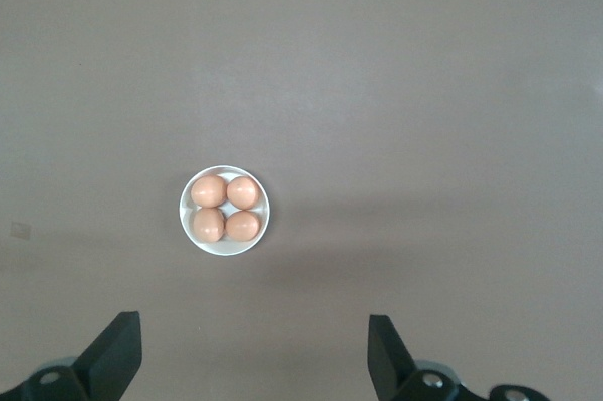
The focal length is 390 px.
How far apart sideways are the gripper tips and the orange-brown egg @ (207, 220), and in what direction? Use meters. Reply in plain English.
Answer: Taken left-right from the claw, the orange-brown egg @ (207, 220) is located 0.088 meters to the left.
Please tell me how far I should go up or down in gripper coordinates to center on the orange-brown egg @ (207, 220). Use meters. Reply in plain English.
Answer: In the end effector's frame, the vertical correction needed to align with the orange-brown egg @ (207, 220) is 0.031 meters down.
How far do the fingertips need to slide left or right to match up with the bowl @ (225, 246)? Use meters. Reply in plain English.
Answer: For the fingers to line up with the bowl @ (225, 246), the hand should shift 0.066 meters to the left.
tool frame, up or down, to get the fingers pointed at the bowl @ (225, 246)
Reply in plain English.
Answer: To aim directly at the bowl @ (225, 246), the end effector must shift, in its own frame, down.
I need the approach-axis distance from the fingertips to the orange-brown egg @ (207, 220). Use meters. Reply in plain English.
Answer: The along-axis distance from the fingertips to the orange-brown egg @ (207, 220) works out to 0.351 meters.
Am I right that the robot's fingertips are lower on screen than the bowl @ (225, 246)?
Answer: Yes.
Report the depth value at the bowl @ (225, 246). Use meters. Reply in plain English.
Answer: From the viewpoint of this photo, the bowl @ (225, 246) is 0.528 meters away.
